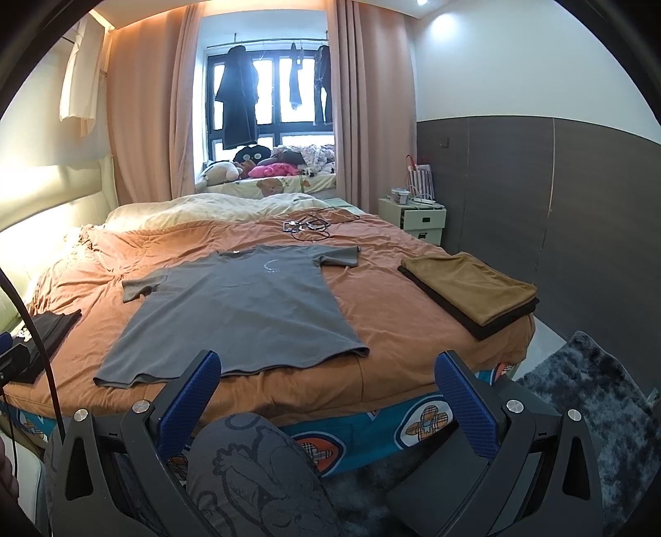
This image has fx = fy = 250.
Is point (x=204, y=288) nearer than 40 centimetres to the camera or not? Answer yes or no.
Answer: No.
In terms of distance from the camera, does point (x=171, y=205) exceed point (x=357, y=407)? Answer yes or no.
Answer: Yes.
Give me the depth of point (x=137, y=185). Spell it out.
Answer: One hundred fifty-two centimetres.
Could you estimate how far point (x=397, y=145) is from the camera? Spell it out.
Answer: One hundred eighty-six centimetres.
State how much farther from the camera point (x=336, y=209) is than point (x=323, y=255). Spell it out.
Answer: Fifty-one centimetres.
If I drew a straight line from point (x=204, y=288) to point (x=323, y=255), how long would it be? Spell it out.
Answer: Forty centimetres.
